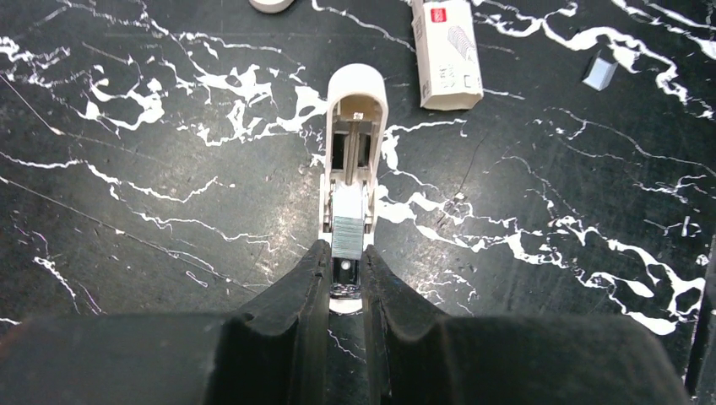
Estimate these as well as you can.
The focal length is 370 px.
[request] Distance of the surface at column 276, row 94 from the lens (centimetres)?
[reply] 19.9 centimetres, roughly.
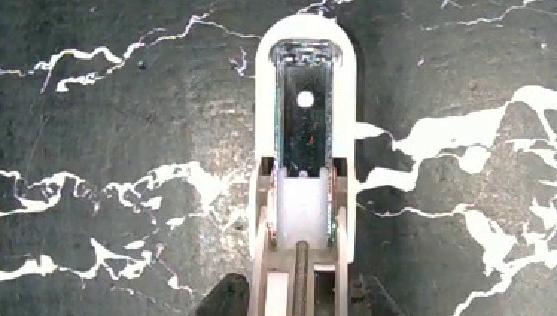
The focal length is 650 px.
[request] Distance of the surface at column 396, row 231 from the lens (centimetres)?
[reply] 18.3 centimetres, roughly.
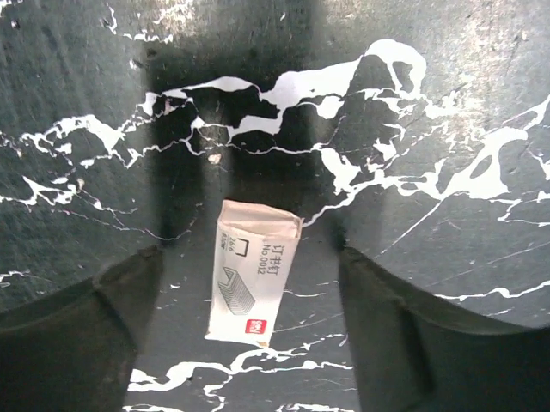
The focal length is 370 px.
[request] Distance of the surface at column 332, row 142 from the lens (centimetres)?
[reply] 12.9 centimetres, roughly.
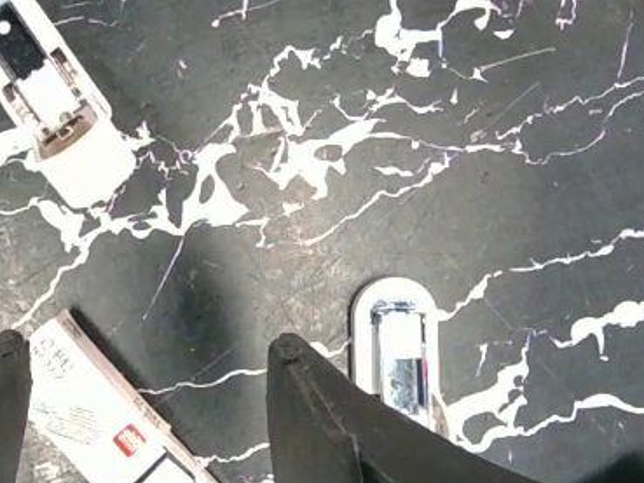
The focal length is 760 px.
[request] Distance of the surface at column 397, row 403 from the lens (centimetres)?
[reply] 25.0 centimetres, roughly.
